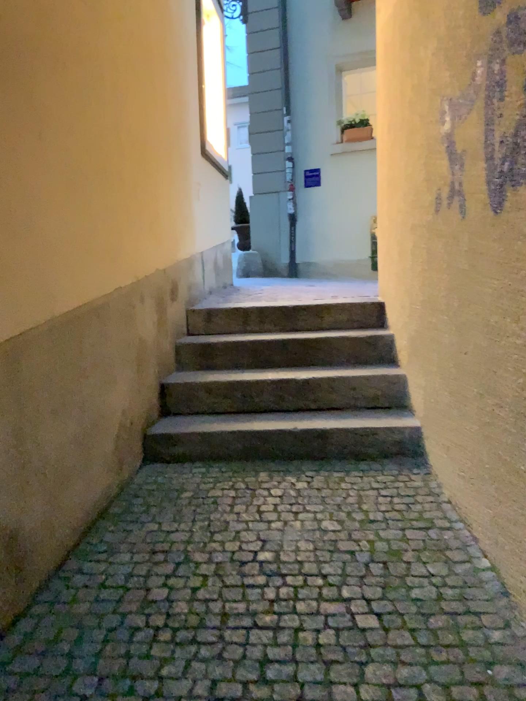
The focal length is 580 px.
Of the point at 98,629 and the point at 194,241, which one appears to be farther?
the point at 194,241

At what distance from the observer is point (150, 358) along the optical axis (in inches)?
113

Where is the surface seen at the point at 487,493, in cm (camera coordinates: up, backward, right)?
(-46, -179, 69)

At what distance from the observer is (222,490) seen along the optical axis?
244 centimetres

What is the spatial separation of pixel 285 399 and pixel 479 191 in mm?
1595

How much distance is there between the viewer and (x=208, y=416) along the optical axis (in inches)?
117

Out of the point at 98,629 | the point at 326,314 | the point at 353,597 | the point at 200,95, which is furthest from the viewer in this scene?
the point at 200,95

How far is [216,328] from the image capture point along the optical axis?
363 centimetres

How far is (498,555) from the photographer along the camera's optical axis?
5.69 feet

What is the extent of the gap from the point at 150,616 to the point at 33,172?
4.27 feet

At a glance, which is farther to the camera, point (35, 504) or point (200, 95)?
point (200, 95)

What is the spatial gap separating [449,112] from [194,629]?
73.2 inches

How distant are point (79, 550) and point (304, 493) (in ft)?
2.94

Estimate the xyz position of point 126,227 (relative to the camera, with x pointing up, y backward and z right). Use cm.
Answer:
(50, -253, -59)

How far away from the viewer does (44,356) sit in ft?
5.76

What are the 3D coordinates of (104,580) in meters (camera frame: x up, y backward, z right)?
(-0.73, -1.79, -0.48)

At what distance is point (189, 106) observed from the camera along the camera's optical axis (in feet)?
12.2

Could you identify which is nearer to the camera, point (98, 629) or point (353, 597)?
point (98, 629)

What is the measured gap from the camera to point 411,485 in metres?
2.41

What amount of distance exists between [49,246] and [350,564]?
136cm

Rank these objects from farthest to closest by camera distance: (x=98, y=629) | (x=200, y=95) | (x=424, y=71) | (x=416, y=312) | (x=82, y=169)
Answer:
(x=200, y=95), (x=416, y=312), (x=424, y=71), (x=82, y=169), (x=98, y=629)

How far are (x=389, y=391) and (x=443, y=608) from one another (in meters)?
1.50

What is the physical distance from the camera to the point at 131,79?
258cm
